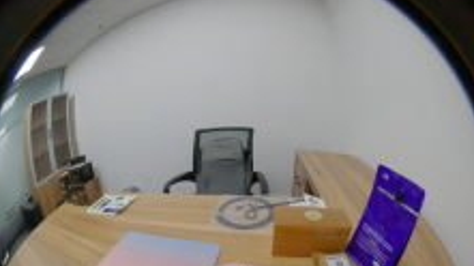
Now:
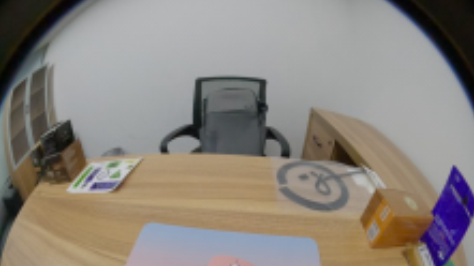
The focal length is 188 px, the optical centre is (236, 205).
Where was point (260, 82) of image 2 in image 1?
[248, 131]
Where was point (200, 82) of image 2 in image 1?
[198, 133]
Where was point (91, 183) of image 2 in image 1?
[103, 208]
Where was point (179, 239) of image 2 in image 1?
[142, 239]
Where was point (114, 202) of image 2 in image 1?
[115, 220]
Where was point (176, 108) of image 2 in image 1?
[185, 155]
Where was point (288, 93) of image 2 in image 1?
[281, 138]
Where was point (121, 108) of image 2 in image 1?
[137, 151]
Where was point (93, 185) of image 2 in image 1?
[105, 209]
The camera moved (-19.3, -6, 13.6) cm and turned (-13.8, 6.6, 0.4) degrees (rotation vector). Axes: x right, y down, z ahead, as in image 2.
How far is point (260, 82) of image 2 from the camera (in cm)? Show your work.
Match in image 1: (248, 131)
Lens distortion: too large to triangulate
Depth ~ 92.1 cm
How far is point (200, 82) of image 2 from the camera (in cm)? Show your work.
Match in image 1: (198, 133)
Lens distortion: too large to triangulate
Depth ~ 93.3 cm
